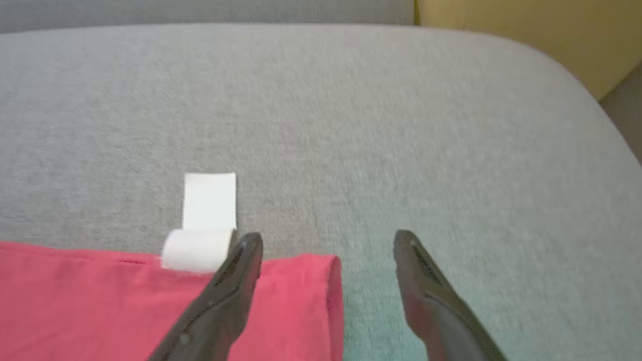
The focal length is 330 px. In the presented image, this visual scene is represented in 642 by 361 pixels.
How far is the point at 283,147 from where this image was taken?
0.188 metres

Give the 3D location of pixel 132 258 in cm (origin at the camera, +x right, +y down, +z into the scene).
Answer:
(-8.3, 3.4, 13.8)

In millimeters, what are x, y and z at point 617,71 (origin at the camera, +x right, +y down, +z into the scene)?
(400, -148, 436)

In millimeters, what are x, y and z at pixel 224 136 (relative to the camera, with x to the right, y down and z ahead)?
(-55, -25, 188)

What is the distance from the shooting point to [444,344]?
2.69 inches

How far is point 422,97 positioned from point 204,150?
14.7 centimetres

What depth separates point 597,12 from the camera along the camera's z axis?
1.175 feet

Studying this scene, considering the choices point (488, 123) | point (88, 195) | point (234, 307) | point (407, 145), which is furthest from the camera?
point (488, 123)

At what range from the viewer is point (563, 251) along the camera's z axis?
0.566ft

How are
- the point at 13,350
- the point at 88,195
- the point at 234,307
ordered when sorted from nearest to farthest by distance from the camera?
the point at 234,307
the point at 13,350
the point at 88,195

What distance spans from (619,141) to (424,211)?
194 mm

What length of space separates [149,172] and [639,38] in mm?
551

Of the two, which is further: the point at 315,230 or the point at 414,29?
the point at 414,29

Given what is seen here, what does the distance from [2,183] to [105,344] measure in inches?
4.22

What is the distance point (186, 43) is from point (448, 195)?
0.211 metres

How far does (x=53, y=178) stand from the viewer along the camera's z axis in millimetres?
162

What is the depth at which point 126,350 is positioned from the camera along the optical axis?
0.116 meters

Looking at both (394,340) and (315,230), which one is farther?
(315,230)

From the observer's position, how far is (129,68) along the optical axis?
21.8 cm

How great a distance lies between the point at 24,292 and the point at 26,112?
0.379ft

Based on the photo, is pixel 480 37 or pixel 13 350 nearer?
pixel 13 350

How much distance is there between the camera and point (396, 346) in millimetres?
135

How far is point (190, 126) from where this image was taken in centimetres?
19.0
